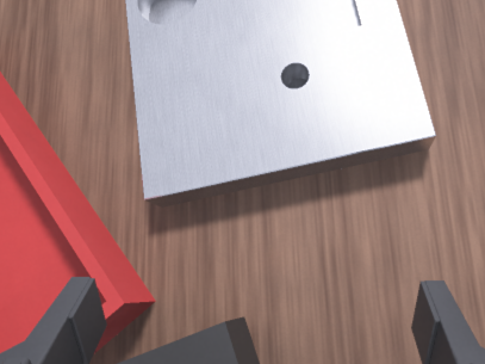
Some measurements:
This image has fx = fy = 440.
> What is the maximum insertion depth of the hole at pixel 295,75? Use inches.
0.6
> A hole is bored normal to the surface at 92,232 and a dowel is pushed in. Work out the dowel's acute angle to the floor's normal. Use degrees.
90
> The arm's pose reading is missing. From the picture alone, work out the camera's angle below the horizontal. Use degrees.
70
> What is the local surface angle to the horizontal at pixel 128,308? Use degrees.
90
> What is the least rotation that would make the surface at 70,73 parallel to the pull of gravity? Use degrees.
90
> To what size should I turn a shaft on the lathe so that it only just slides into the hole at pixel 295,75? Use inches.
0.5
